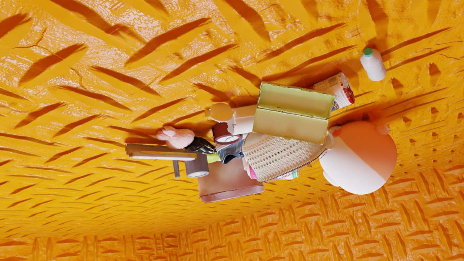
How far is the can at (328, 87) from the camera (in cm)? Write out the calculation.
Opposite edges: (309, 88), (343, 73)
True size: about 9.9 cm
Apparent size = sqrt((343 - 309)^2 + (88 - 73)^2) = 37 px
Focal length: about 330 px
Depth = focal length * true size / apparent size = 330 * 9.9 / 37 = 88.3 cm
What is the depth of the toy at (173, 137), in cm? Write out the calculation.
Opposite edges: (156, 133), (193, 140)
True size: about 11.3 cm
Apparent size = sqrt((193 - 156)^2 + (140 - 133)^2) = 38 px
Depth = focal length * true size / apparent size = 330 * 11.3 / 38 = 98.1 cm
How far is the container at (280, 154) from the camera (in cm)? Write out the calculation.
Opposite edges: (242, 147), (326, 150)
True size: about 24.5 cm
Apparent size = sqrt((326 - 242)^2 + (150 - 147)^2) = 84 px
Depth = focal length * true size / apparent size = 330 * 24.5 / 84 = 96.2 cm
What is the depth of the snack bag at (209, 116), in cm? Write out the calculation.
Opposite edges: (205, 109), (225, 122)
True size: about 6.8 cm
Apparent size = sqrt((225 - 205)^2 + (122 - 109)^2) = 24 px
Depth = focal length * true size / apparent size = 330 * 6.8 / 24 = 93.5 cm
